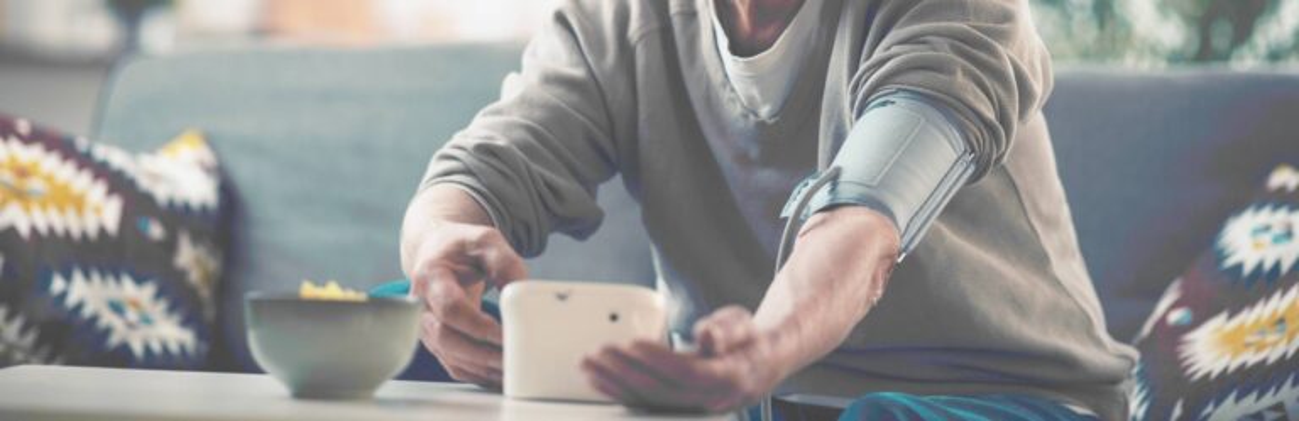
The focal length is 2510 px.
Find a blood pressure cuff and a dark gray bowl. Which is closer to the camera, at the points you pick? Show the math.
Blood pressure cuff: at (897, 164), depth ≈ 216.5 cm
Dark gray bowl: at (332, 342), depth ≈ 193.0 cm
Compare the depths: 193.0 < 216.5
Closer to the camera: dark gray bowl
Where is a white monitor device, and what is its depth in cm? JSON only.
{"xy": [570, 333], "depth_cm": 199.2}
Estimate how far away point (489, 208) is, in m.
2.565
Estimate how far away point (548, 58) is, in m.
2.857
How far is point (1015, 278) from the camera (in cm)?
260.0
